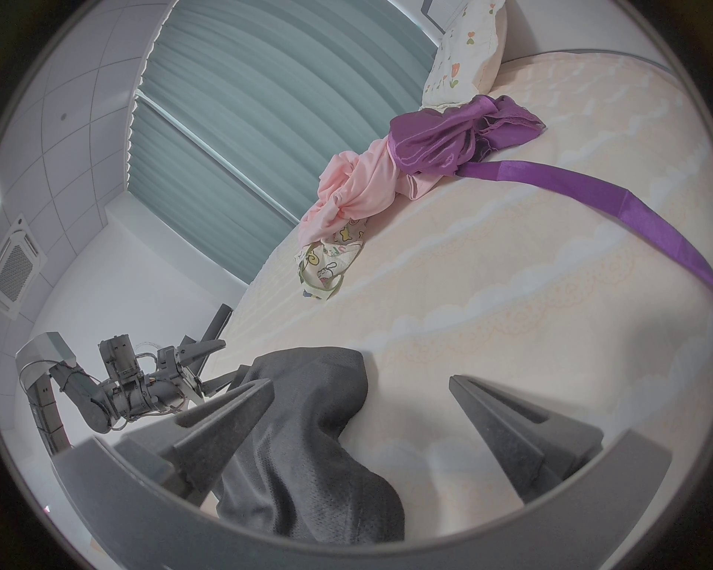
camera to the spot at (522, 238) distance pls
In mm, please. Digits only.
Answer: 96
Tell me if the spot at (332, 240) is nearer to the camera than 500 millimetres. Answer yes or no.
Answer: yes
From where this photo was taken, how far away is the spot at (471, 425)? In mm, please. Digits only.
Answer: 67
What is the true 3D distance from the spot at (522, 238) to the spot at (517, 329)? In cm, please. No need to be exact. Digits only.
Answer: 6
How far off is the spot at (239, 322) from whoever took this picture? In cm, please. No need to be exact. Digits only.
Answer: 78
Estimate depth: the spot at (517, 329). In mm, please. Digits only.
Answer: 76
